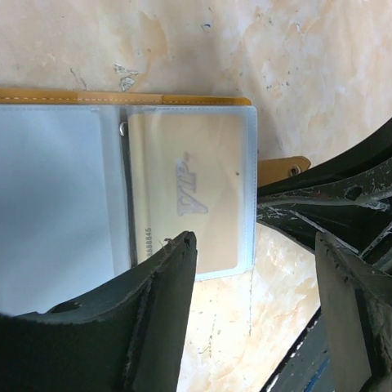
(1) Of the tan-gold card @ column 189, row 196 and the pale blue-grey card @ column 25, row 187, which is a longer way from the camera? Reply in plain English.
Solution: the tan-gold card
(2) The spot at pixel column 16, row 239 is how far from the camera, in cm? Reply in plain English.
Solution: Maybe 14.9cm.
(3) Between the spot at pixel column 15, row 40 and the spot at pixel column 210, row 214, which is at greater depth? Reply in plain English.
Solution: The farther one is the spot at pixel column 210, row 214.
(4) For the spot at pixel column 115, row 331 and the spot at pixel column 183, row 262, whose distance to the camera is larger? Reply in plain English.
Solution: I'd go with the spot at pixel column 183, row 262.
